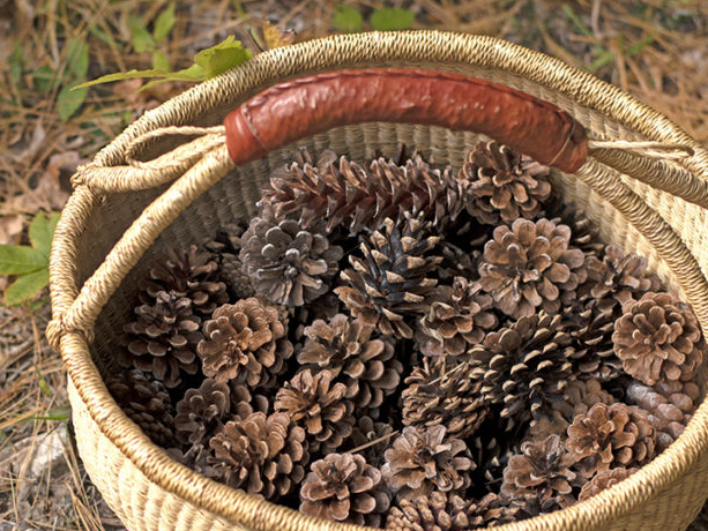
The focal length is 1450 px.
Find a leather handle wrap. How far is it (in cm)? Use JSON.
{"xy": [404, 105], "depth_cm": 66.6}
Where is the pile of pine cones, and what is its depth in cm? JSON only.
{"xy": [411, 346], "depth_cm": 82.3}
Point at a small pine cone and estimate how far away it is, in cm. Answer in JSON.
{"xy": [392, 276], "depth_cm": 78.4}
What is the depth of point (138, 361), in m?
0.815
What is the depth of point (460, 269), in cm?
81.2
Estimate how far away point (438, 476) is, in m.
0.756
